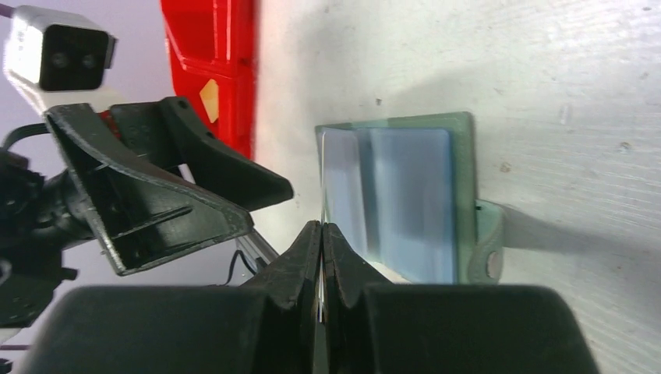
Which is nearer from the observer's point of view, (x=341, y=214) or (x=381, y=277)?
(x=381, y=277)

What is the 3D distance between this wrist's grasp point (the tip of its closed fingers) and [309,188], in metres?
0.198

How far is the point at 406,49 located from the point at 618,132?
0.355 ft

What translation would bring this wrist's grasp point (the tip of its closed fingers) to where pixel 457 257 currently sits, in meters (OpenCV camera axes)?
(0.072, 0.019, 0.029)

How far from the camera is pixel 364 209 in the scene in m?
0.248

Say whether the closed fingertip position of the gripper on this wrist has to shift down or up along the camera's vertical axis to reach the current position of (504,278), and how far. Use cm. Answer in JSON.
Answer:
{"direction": "down", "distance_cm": 2.5}

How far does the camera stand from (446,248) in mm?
182

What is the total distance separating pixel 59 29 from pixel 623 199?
286 millimetres

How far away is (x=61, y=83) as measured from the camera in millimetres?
212

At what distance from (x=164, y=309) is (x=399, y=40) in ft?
0.622

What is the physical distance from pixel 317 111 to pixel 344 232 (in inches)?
4.21

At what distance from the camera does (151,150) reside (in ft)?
0.758

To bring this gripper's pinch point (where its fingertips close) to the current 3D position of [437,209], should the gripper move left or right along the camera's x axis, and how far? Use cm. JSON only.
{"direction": "right", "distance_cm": 6.2}

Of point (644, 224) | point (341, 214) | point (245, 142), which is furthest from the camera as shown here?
point (245, 142)

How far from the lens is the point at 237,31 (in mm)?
369

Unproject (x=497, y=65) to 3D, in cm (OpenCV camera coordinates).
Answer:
(7.1, -5.1, 14.0)

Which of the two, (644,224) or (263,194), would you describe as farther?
(263,194)

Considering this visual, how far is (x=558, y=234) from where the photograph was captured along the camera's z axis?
13.3 centimetres

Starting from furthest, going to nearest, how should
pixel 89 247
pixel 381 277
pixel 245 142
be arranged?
pixel 89 247
pixel 245 142
pixel 381 277

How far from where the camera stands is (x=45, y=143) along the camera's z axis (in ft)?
1.944

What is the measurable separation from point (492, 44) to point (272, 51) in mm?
264

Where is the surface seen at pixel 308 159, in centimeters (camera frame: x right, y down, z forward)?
(-1.9, -2.7, 33.4)

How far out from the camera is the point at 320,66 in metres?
0.272

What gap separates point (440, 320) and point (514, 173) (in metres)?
0.133

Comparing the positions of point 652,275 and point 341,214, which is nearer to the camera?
point 652,275

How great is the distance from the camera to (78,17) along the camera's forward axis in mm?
218

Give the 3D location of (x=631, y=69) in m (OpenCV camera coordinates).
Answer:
(0.093, -0.036, 0.102)
